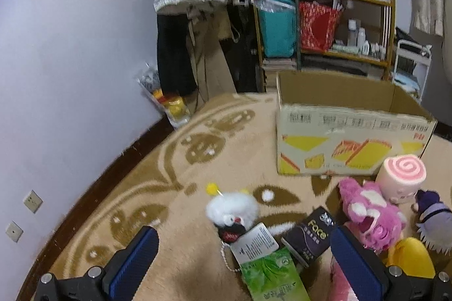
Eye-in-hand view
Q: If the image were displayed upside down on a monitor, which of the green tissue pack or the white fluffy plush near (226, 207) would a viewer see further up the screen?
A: the green tissue pack
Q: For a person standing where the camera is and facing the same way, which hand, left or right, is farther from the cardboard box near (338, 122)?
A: left
